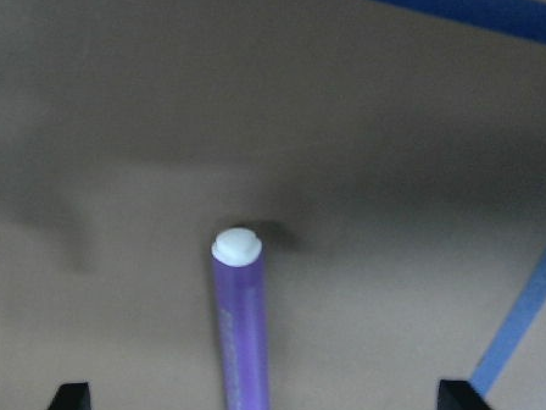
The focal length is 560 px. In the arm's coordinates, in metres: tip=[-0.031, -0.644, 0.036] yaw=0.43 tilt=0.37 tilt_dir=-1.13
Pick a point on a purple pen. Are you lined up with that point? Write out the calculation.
Purple pen: at (237, 250)
Going straight down, the gripper lands at: (259, 323)
Error right in the picture ≈ -0.008 m
Error up in the picture ≈ 0.029 m
Picture right, in the arm's axes = (cos(yaw), sin(yaw)) = (cos(0.43), sin(0.43)) = (0.909, 0.417)
Picture up, in the arm's axes = (-sin(yaw), cos(yaw)) = (-0.417, 0.909)
Move = error right × picture right + error up × picture up = -0.008 × (0.909, 0.417) + 0.029 × (-0.417, 0.909) = (-0.019, 0.023) m
Target = tip + move = (-0.031, -0.644) + (-0.019, 0.023) = (-0.050, -0.621) m
Length of the move = √((-0.019)² + 0.023²) = 0.030 m
Lined up (within 0.02 m)? 0.030 ≥ 0.02, so no
